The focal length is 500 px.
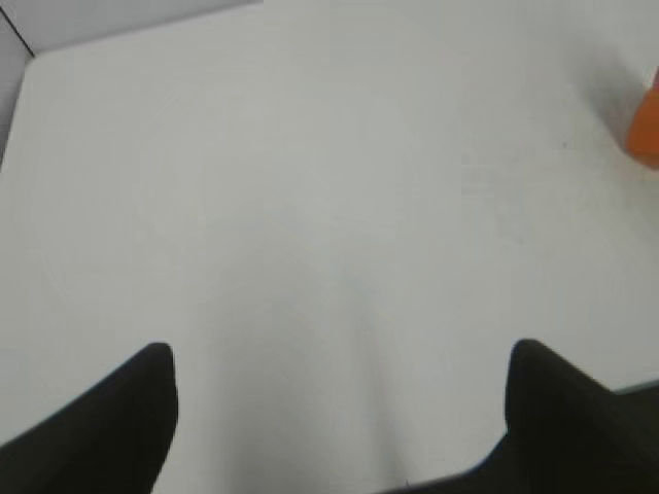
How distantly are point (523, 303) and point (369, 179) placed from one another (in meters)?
0.180

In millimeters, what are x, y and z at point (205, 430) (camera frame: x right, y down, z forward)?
(-89, 143, 364)

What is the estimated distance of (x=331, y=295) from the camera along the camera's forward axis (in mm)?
417

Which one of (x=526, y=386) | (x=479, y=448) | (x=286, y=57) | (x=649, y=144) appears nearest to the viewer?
(x=526, y=386)

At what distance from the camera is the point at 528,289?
39.8cm

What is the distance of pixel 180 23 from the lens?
693 mm

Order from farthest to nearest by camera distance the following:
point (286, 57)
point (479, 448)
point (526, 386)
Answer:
point (286, 57), point (479, 448), point (526, 386)

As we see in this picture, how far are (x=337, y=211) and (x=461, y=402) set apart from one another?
0.651ft

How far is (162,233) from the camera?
48.0 centimetres

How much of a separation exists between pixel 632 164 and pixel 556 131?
72 millimetres

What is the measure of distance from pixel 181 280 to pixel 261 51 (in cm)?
32.7

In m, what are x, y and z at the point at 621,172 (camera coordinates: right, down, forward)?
(0.258, -0.051, 0.452)

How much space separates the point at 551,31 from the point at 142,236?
1.623 ft

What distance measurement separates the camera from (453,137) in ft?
1.653

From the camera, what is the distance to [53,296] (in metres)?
0.453

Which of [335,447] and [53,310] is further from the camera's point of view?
[53,310]

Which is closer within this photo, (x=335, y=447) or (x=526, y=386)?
(x=526, y=386)

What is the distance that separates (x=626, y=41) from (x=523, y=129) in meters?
0.175

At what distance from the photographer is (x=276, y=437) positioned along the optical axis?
0.355m

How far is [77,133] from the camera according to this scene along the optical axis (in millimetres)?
584

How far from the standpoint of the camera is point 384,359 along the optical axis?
14.91 inches

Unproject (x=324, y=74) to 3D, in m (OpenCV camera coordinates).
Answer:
(-0.005, -0.180, 0.588)

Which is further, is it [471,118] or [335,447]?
[471,118]
